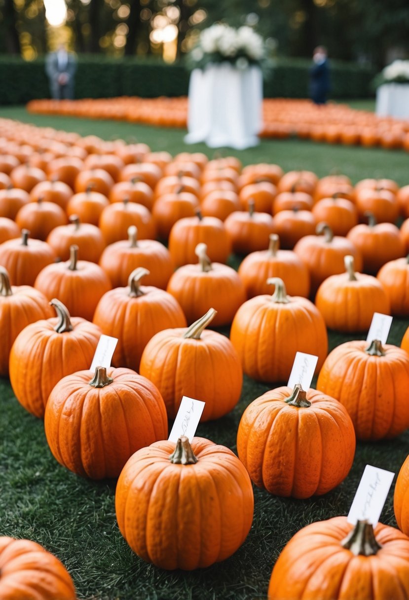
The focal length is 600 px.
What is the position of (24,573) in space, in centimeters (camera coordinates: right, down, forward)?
(-41, 63, 138)

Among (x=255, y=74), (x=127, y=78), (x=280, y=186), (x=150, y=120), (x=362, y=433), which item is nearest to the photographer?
(x=362, y=433)

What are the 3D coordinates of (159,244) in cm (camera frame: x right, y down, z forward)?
(-30, -37, 405)

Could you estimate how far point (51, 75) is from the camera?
2002cm

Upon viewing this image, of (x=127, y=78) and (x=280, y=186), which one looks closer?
(x=280, y=186)

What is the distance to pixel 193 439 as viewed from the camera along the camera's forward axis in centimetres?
194

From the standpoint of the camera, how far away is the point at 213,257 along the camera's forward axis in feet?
14.6

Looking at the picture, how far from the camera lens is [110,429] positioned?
2.19 meters

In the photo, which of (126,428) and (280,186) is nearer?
(126,428)

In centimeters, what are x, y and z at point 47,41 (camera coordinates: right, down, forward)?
(-1119, -1846, 4297)

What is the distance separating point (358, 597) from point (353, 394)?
117 cm

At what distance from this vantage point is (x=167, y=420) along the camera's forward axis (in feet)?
7.69

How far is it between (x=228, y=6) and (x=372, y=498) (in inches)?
1474

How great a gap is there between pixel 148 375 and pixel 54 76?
19.5m

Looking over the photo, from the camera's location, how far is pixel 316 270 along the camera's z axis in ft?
13.4

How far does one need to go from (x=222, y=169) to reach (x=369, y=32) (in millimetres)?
32022

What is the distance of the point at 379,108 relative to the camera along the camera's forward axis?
55.2ft

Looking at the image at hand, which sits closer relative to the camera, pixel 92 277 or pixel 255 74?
pixel 92 277

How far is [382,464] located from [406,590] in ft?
3.52

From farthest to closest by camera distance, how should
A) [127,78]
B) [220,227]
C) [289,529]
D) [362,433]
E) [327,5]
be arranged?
[327,5]
[127,78]
[220,227]
[362,433]
[289,529]

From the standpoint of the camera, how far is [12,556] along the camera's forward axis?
4.73 ft

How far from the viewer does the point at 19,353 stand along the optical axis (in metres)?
2.70

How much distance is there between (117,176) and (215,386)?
4796 mm
